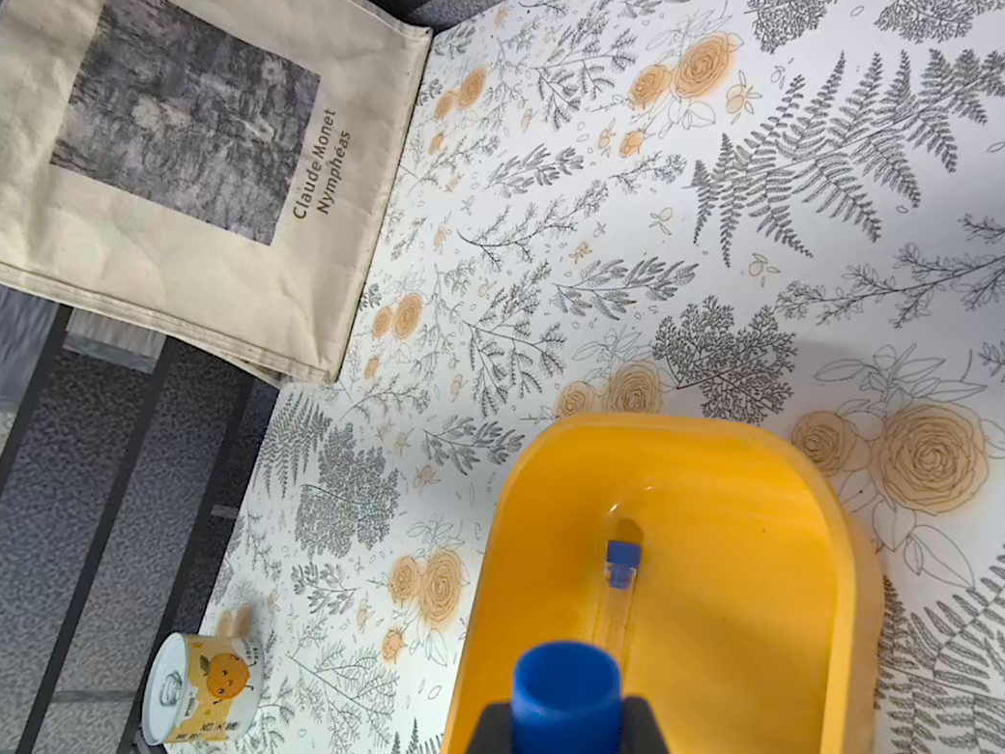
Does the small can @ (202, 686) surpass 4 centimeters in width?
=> Yes.
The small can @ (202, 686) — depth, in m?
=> 0.493 meters.
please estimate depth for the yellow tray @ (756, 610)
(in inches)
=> 10.6 inches.
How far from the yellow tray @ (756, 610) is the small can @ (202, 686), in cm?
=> 43.7 centimeters.
